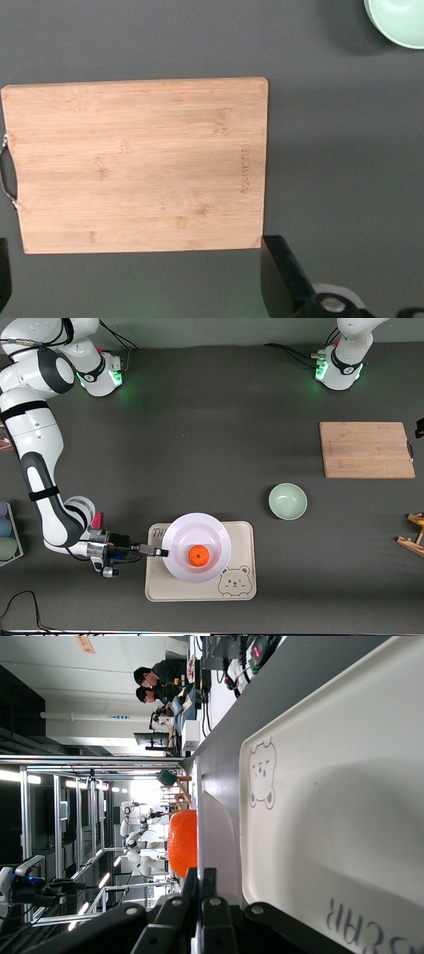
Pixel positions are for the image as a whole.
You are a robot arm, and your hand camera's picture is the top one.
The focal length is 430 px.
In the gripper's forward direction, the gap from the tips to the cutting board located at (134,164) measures 39.3 cm.
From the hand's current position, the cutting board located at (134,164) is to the left.
